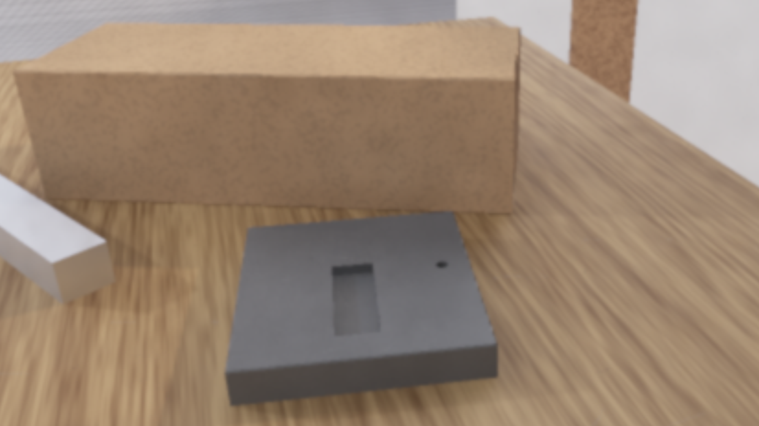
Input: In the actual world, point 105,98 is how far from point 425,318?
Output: 7.0 in
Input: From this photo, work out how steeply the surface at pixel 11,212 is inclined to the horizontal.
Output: 0°
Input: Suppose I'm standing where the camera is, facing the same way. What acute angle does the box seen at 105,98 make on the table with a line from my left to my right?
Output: 10°
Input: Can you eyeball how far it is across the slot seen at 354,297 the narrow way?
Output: 0.6 in
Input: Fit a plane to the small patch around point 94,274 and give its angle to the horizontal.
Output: 90°
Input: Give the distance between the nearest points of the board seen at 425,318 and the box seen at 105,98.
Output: 0.8 in
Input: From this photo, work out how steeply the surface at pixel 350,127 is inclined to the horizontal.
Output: 90°
